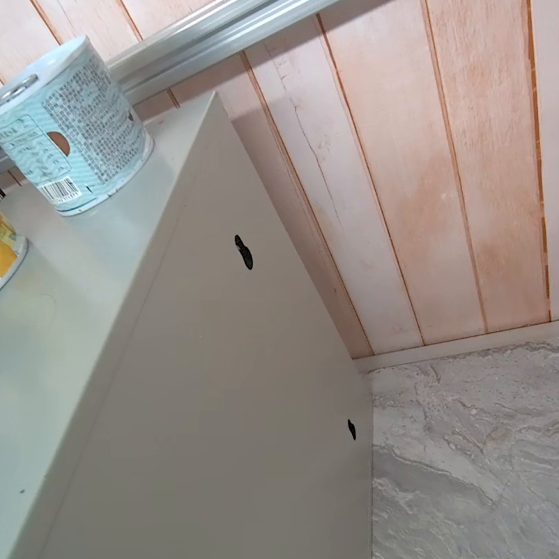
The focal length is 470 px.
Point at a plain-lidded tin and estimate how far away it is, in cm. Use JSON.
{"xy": [61, 119], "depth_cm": 24.5}
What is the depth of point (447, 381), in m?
0.509
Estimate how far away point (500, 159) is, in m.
0.412
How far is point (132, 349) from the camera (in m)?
0.190
